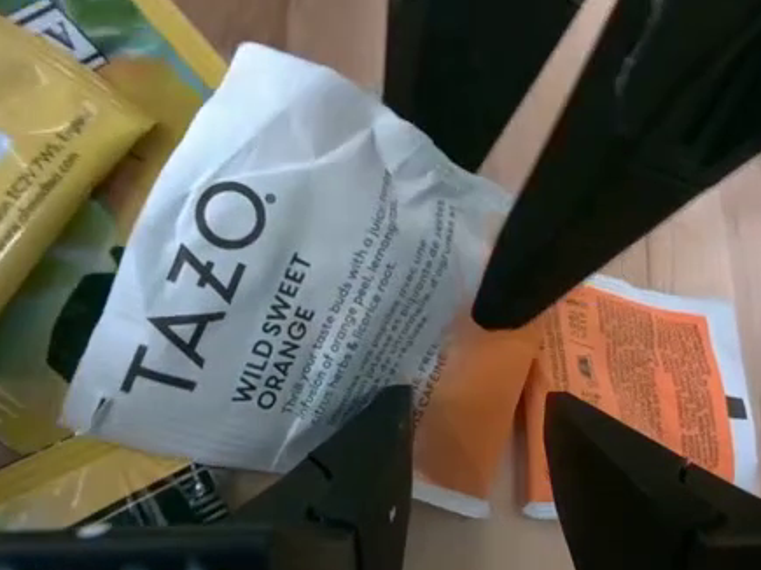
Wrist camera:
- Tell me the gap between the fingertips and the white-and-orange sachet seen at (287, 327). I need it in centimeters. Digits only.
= 4.3
